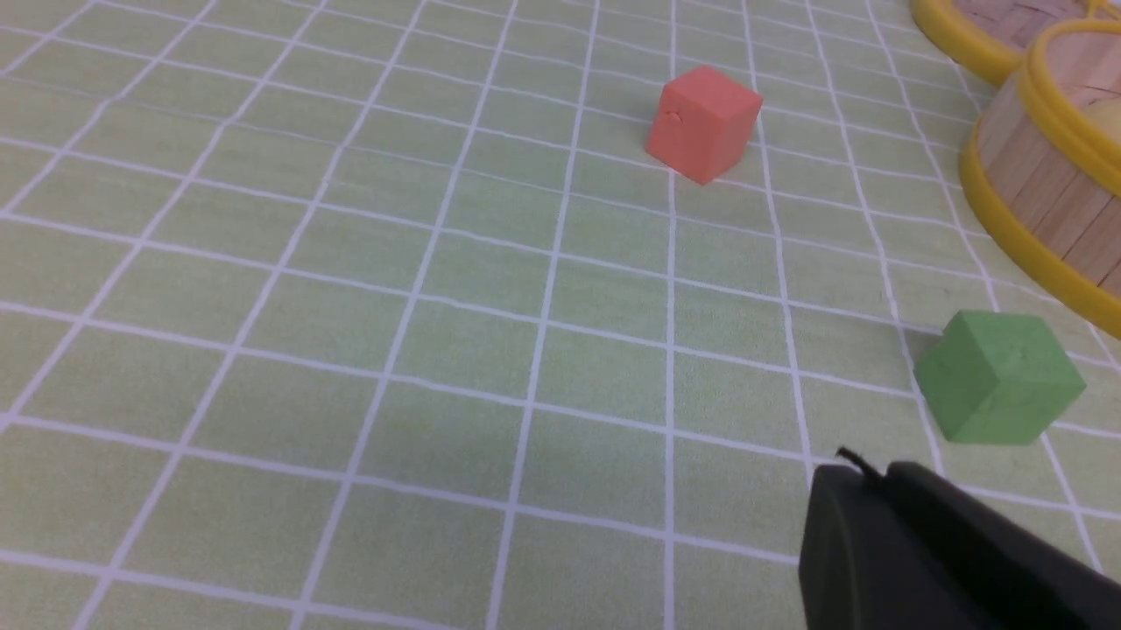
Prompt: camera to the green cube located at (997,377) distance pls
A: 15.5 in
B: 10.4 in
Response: B

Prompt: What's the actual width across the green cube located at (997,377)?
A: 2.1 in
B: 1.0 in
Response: A

